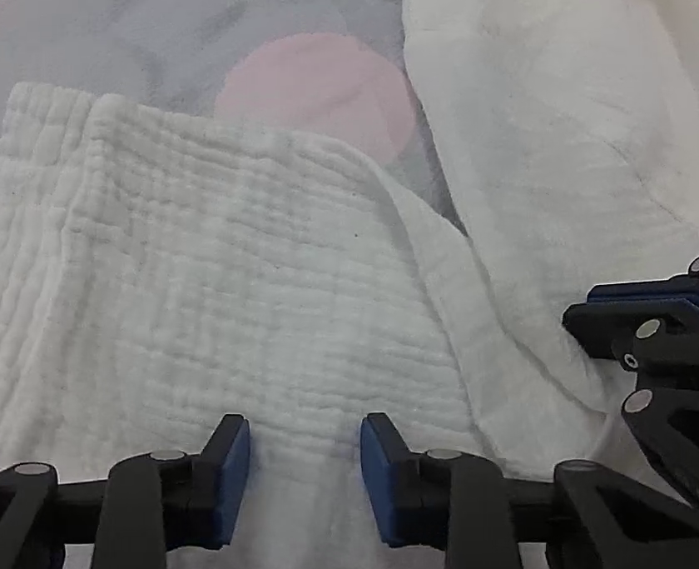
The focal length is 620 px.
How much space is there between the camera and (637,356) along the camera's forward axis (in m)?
0.14

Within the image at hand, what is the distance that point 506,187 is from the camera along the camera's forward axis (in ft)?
0.67

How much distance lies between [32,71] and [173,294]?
11.8cm

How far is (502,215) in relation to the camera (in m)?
0.20

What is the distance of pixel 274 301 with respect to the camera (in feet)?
0.59

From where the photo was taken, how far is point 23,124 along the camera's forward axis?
164 mm

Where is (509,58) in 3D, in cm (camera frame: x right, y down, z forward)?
(6.4, -8.9, 23.1)

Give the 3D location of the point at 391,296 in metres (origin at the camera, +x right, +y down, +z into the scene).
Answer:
(0.012, 0.003, 0.185)

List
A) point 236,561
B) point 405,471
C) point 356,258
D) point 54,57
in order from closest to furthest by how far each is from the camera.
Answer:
point 405,471 → point 236,561 → point 356,258 → point 54,57

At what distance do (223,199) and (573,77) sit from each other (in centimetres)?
15.0

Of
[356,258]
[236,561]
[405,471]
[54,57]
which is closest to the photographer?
[405,471]

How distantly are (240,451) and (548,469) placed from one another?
91 millimetres

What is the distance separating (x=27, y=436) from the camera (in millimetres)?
135

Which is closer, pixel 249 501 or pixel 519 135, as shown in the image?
pixel 249 501

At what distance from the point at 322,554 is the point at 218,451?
56mm

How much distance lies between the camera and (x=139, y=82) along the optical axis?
0.693 feet

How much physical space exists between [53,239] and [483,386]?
5.05 inches

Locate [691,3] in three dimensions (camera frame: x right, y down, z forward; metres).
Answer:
(0.155, -0.124, 0.229)

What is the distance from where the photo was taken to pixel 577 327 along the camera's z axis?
176 millimetres

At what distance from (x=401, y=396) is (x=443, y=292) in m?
0.03

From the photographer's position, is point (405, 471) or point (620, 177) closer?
point (405, 471)

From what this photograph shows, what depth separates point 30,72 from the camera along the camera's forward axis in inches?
8.23

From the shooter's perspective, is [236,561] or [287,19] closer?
[236,561]
